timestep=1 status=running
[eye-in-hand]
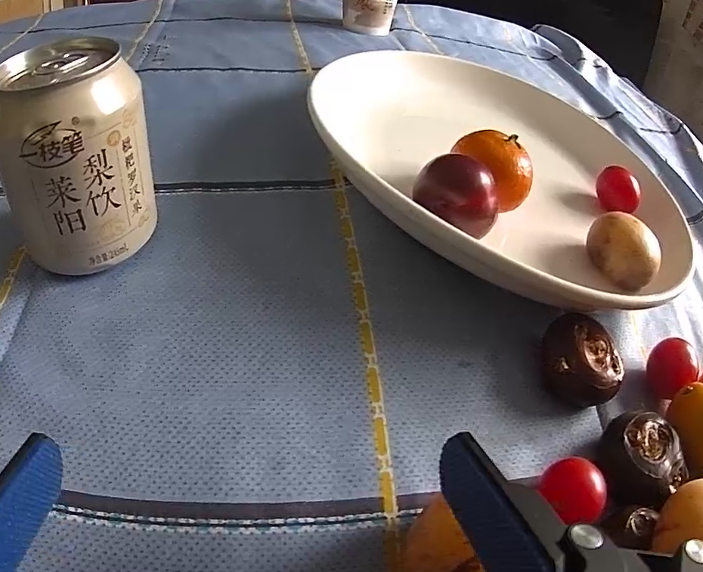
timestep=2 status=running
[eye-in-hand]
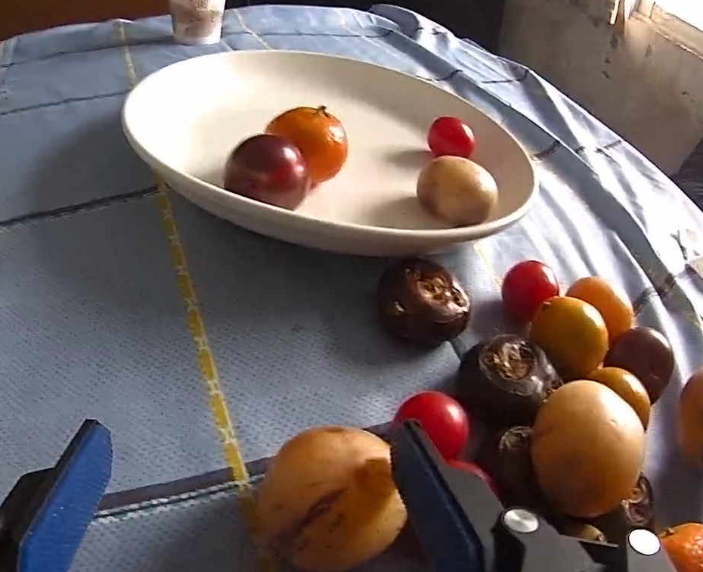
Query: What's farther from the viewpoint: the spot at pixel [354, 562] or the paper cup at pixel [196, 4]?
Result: paper cup at pixel [196, 4]
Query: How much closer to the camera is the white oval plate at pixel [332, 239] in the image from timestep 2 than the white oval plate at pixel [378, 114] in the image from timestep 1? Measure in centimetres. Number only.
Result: 10.8
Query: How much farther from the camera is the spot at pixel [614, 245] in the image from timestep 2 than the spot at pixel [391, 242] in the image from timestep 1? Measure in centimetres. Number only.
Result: 8.5
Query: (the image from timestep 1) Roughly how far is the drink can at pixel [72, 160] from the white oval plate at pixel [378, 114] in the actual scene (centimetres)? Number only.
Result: 20.9
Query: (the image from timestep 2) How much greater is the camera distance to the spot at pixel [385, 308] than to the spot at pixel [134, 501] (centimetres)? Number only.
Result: 7.0
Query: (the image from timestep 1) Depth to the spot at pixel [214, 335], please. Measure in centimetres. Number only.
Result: 17.2
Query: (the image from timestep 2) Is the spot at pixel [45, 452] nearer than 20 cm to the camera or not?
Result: yes
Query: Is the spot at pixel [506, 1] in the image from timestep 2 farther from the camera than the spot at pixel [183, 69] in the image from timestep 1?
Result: yes
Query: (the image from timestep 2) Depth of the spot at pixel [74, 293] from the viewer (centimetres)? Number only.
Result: 17.7
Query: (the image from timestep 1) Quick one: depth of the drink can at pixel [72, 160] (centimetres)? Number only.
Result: 13.5
